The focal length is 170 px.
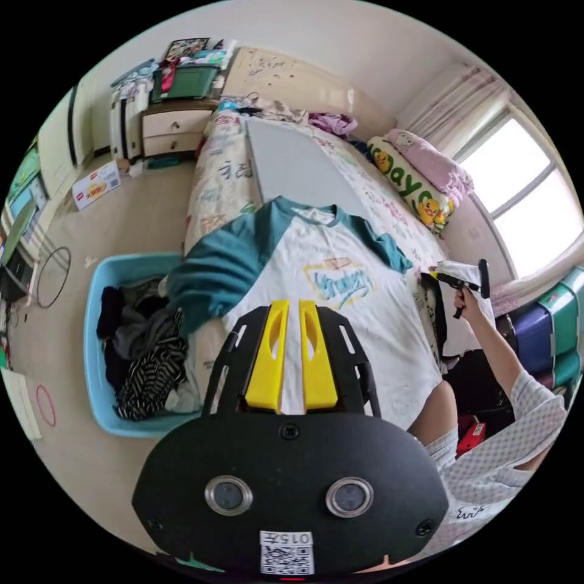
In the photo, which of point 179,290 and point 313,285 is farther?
point 313,285

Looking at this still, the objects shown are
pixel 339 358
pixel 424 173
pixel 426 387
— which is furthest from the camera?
pixel 424 173

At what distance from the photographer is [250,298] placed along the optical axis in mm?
313

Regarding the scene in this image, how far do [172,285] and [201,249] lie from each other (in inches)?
3.83

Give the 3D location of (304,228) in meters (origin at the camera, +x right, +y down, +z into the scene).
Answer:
(0.029, -0.185, 0.428)

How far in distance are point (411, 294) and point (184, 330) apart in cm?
71.6

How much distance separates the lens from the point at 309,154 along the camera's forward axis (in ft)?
2.22

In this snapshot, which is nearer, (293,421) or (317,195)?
(293,421)

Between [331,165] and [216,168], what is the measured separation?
0.60m

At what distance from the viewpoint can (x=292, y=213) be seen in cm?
43.4

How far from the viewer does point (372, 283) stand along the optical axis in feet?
1.50

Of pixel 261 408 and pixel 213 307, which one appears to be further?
pixel 213 307

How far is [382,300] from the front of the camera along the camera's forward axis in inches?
17.69

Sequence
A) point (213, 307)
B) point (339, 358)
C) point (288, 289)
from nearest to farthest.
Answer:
point (339, 358)
point (213, 307)
point (288, 289)

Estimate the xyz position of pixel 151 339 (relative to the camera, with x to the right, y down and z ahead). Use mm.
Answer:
(-458, 131, 429)

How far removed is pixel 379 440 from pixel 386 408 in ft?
1.35

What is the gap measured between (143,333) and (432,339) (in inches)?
41.23

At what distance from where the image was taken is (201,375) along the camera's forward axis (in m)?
0.26

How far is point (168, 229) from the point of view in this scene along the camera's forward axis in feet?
2.40

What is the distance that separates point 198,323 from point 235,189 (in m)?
0.39

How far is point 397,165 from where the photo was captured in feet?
3.23

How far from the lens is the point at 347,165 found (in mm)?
846

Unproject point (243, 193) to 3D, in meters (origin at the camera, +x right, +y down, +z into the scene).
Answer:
(-0.147, -0.305, 0.428)
